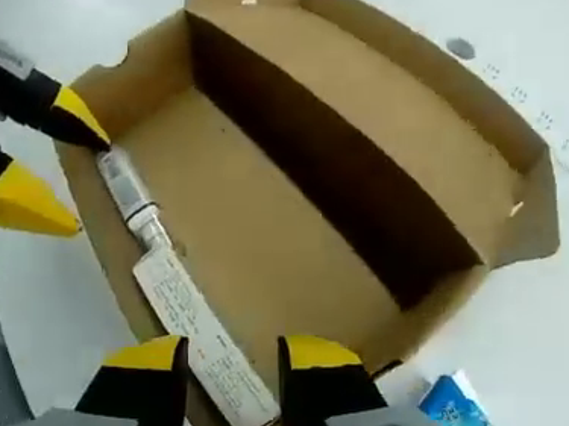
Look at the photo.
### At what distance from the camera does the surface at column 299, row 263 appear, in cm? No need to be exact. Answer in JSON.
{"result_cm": 23}

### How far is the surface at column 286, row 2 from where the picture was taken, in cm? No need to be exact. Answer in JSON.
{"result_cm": 30}

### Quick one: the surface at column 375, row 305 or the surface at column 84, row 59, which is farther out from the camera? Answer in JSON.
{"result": "surface at column 84, row 59"}

